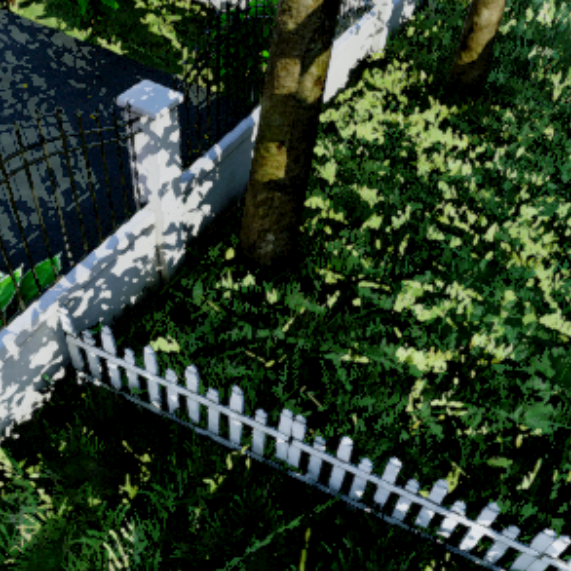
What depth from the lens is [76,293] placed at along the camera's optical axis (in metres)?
6.49

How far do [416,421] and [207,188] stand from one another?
3819mm

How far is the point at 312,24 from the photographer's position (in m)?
5.72

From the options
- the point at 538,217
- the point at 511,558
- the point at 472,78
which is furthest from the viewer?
the point at 472,78

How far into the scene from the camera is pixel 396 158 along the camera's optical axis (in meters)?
9.50

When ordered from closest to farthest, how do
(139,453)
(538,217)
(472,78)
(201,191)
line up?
(139,453) → (201,191) → (538,217) → (472,78)

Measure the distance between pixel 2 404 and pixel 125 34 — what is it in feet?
27.1

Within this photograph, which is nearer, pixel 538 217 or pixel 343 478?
pixel 343 478

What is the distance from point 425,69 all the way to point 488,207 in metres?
3.94

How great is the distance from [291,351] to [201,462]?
1667 mm

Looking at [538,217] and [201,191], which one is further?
[538,217]

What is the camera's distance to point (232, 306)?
7906 millimetres

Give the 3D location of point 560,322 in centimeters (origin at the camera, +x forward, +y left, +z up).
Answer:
(745, -350, -47)

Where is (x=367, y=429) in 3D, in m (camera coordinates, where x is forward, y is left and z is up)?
(6.87, -0.94, -1.57)

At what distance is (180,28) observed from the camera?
12.4m

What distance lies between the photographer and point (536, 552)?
5.13m

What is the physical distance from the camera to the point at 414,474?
6.08m

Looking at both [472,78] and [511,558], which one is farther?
[472,78]

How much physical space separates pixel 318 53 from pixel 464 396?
3919 mm

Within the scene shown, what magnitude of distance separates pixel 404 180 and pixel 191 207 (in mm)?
3309

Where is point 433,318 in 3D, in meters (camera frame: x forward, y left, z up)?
(7.33, -1.82, -0.39)

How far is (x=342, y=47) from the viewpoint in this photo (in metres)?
10.2

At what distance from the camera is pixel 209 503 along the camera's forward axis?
20.6ft
